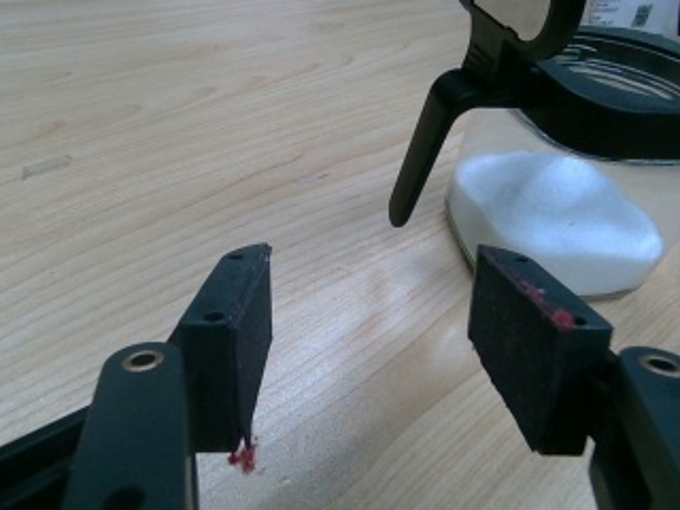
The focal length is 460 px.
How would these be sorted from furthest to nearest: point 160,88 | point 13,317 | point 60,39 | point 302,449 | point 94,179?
point 60,39 > point 160,88 > point 94,179 > point 13,317 > point 302,449

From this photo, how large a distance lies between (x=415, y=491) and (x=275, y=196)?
13.8 centimetres

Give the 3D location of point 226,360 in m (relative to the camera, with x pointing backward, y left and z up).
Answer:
(-0.070, 0.018, -0.016)

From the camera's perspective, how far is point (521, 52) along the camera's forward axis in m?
0.12

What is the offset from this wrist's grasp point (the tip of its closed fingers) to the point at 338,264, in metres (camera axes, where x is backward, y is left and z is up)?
(-0.074, 0.007, 0.004)

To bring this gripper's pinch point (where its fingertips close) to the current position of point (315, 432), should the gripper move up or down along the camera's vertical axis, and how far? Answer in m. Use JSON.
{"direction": "down", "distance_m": 0.045}

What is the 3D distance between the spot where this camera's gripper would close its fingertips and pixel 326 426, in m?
0.05

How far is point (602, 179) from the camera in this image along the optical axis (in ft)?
0.48

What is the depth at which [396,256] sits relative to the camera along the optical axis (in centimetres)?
19.5

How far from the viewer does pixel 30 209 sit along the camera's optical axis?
0.19 meters

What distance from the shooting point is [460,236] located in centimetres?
20.1

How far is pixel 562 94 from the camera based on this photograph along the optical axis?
0.13 metres

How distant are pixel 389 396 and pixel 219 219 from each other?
10.5cm

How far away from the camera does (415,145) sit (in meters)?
0.16

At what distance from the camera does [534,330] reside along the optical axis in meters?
0.08

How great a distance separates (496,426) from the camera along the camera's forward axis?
144 mm

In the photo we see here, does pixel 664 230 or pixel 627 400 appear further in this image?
pixel 664 230

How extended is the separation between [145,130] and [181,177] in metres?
0.05

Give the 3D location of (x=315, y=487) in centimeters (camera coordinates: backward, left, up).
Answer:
(-12.4, 0.7, -6.3)

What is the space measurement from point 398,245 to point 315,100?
0.450 ft

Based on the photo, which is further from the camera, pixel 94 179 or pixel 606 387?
pixel 94 179

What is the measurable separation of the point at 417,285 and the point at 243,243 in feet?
0.24

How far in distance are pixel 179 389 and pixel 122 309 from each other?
0.372 feet

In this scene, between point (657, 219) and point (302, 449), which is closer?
point (302, 449)

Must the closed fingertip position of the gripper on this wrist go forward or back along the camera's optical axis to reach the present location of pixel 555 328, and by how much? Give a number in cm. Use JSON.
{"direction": "back", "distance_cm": 4.3}

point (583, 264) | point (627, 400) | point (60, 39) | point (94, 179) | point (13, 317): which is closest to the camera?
point (627, 400)

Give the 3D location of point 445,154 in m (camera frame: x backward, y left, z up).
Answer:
(-0.261, -0.059, 0.057)
